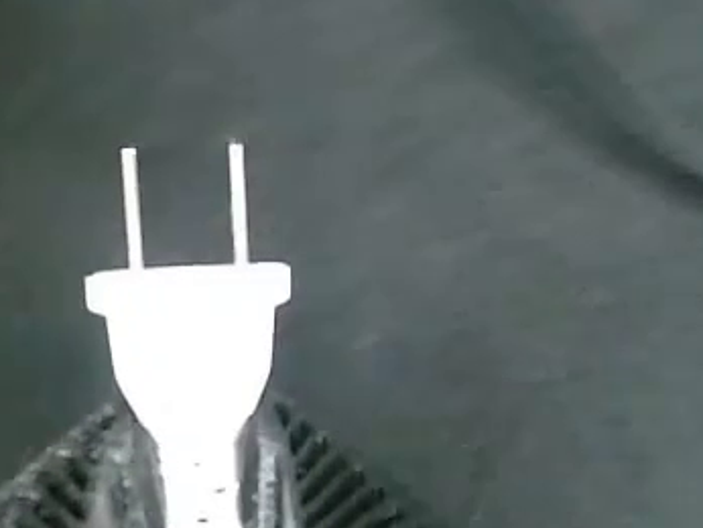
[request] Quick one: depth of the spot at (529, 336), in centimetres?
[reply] It's about 18.5 centimetres away.
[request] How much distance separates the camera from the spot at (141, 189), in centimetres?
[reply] 15.7 centimetres from the camera.
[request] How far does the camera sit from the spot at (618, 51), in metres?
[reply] 0.181 metres, roughly.
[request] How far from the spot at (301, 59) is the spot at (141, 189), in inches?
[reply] Roughly 1.4 inches in a straight line.
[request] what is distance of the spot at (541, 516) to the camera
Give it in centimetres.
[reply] I'd estimate 19.2 centimetres.
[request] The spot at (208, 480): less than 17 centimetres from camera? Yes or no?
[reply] yes
